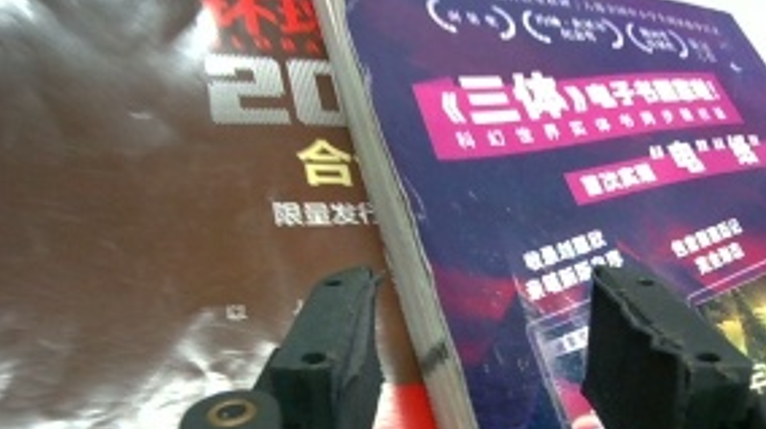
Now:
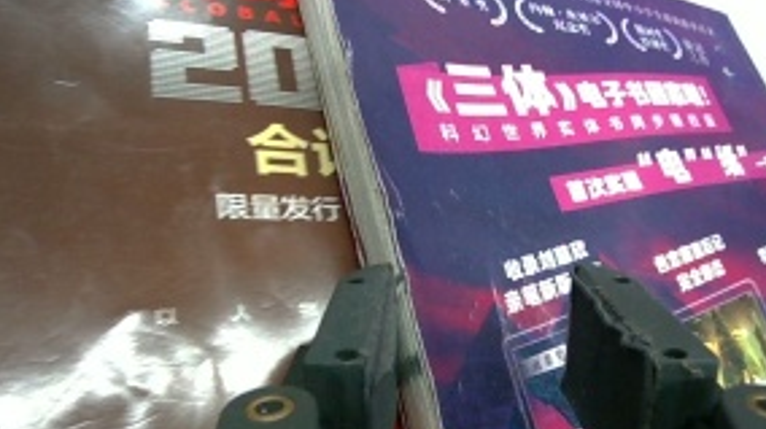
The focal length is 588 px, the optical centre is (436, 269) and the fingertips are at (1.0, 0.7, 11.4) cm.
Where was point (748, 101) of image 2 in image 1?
[758, 93]
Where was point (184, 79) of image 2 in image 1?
[239, 106]
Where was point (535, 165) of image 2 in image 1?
[549, 164]
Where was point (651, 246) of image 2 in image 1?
[668, 233]
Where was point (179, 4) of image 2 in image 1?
[230, 41]
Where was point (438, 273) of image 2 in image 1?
[460, 267]
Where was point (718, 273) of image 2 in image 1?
[737, 255]
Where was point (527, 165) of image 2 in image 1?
[541, 165]
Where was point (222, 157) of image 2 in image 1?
[276, 172]
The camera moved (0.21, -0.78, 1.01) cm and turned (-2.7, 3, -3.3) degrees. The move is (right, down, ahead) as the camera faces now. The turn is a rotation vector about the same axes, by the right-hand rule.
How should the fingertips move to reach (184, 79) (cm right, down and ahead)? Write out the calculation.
In image 1: (239, 106)
Lens distortion: small
Without the rotation = (239, 106) rotated by (2.7, -3, 3.3) degrees = (212, 60)
Disparity in x = 212 - 184 = 28 px
Pixels from centre = 212 - 436 = -224 px
Depth = (focal length * move right - pixels from centre * move ahead) / disparity = (588 * 0.21 - (-224) * 1.01) / 28 = (123.48 - (-226.24)) / 28 = 349.72 / 28 = 12.5 cm
Right of the camera = (x - centre x) * depth / focal length = (184 - 436) * 12.5 / 588 = -5.4 cm
Down from the camera = (y - centre y) * depth / focal length = (79 - 269) * 12.5 / 588 = -4.0 cm
From the fingertips = (right, down, depth) - fingertips = (-5.4, -4.0, 12.5) - (1.0, 0.7, 11.4) = (-6.4, -4.7, 1.1) cm
Would the fingertips close on that exact spot? no
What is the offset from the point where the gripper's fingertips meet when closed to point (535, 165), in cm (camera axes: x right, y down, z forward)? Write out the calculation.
In image 1: (549, 164)
Lens distortion: small
Without the rotation = (549, 164) rotated by (2.7, -3, 3.3) degrees = (525, 142)
Disparity in y = 142 - 165 = -23 px
Pixels from centre = 142 - 269 = -127 px
Depth = (focal length * move down - pixels from centre * move ahead) / disparity = (588 * (-0.78) - (-127) * 1.01) / (-23) = (-458.64 - (-128.27)) / (-23) = -330.37 / (-23) = 14.4 cm
Right of the camera = (x - centre x) * depth / focal length = (535 - 436) * 14.4 / 588 = 2.4 cm
Down from the camera = (y - centre y) * depth / focal length = (165 - 269) * 14.4 / 588 = -2.5 cm
From the fingertips = (right, down, depth) - fingertips = (2.4, -2.5, 14.4) - (1.0, 0.7, 11.4) = (1.4, -3.2, 3.0) cm
Would the fingertips close on that exact spot? no
